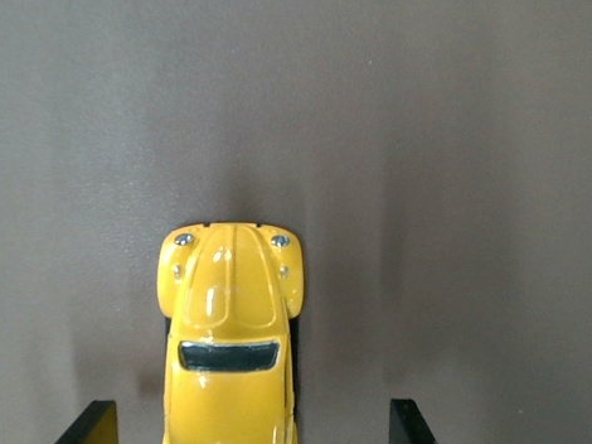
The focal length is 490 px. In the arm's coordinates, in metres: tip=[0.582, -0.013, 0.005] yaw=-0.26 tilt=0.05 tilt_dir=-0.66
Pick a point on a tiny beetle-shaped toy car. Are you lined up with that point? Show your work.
Tiny beetle-shaped toy car: at (229, 379)
Where the gripper would land: (254, 411)
Gap right in the picture: about -0.006 m
Gap up in the picture: about 0.019 m
Picture right, in the arm's axes = (cos(yaw), sin(yaw)) = (cos(-0.26), sin(-0.26)) = (0.966, -0.257)
Picture up, in the arm's axes = (-sin(yaw), cos(yaw)) = (0.257, 0.966)
Move = gap right * picture right + gap up * picture up = -0.006 * (0.966, -0.257) + 0.019 * (0.257, 0.966) = (-0.001, 0.020) m
New position = tip + move = (0.582, -0.013) + (-0.001, 0.020) = (0.581, 0.007) m
Length of the move = sqrt((-0.001)^2 + 0.020^2) = 0.02002 m
Lined up (within 0.02 m)? 0.02002 >= 0.02, so no
